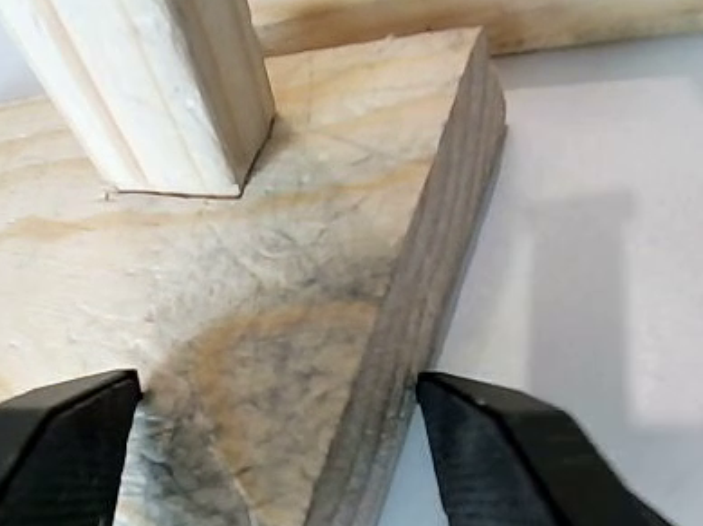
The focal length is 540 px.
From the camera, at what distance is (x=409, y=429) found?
0.103 metres

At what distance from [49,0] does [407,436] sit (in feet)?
0.340

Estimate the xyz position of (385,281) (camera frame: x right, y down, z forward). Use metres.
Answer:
(0.006, 0.003, 0.096)

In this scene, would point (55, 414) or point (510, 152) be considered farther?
point (510, 152)

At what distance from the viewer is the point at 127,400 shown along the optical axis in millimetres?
82

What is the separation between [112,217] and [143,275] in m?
0.020

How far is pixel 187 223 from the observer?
121mm

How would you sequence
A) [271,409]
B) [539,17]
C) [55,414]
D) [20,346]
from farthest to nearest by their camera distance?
1. [539,17]
2. [20,346]
3. [271,409]
4. [55,414]

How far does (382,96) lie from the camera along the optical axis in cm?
12.1

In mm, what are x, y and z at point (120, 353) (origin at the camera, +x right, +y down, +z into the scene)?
(-47, 18, 105)

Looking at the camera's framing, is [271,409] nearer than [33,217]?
Yes

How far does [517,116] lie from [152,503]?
0.119m

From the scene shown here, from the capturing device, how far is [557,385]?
10.8 cm

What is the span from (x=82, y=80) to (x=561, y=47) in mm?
112

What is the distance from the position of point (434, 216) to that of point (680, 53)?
0.072m

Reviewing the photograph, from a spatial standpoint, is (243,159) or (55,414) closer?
(55,414)

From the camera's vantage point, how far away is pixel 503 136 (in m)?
0.140

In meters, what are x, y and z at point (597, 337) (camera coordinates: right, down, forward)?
(0.046, 0.015, 0.111)

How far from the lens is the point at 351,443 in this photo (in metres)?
0.089

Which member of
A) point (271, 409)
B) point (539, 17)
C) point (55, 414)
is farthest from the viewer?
point (539, 17)

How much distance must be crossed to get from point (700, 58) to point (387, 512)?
0.117 m

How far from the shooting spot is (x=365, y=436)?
0.303 ft

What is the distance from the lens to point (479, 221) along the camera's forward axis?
5.14 inches
